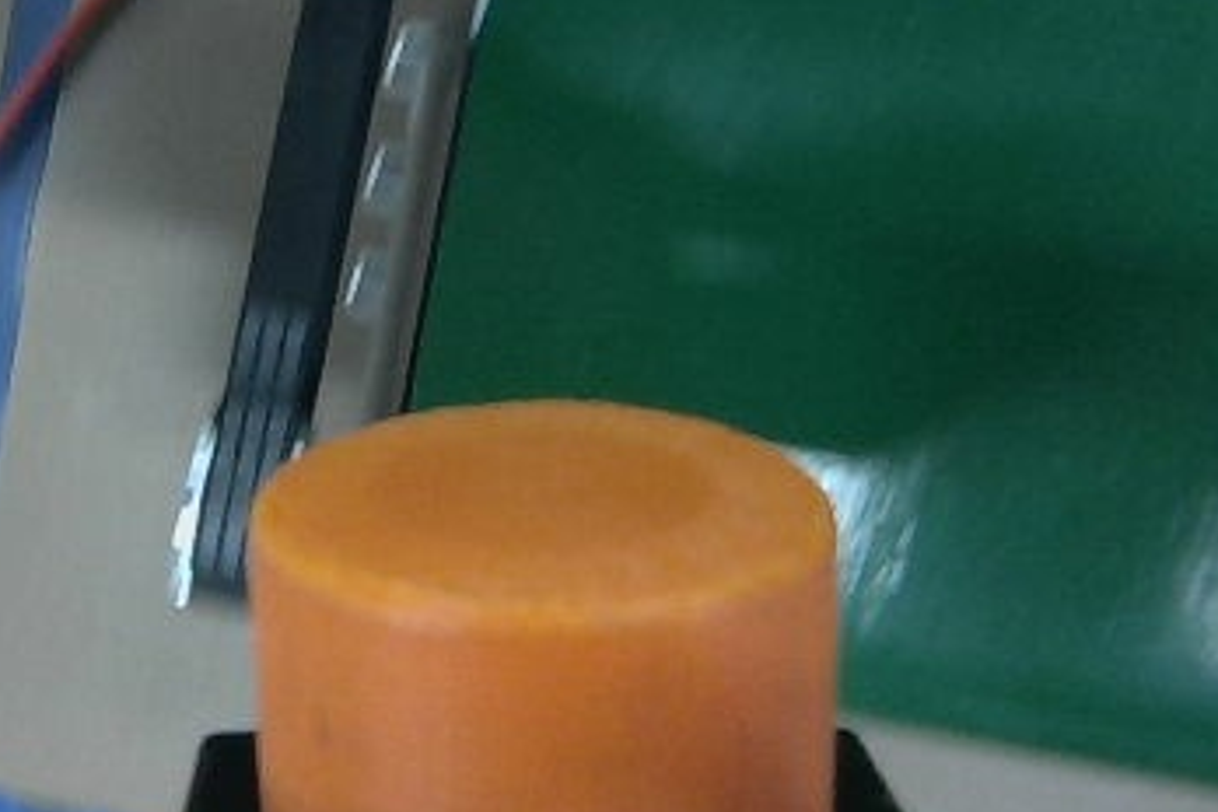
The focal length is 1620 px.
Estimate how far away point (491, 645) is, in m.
0.116
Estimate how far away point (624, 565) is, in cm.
12.1
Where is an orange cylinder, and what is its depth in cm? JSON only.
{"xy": [547, 621], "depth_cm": 11.6}
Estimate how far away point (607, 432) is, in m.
0.148
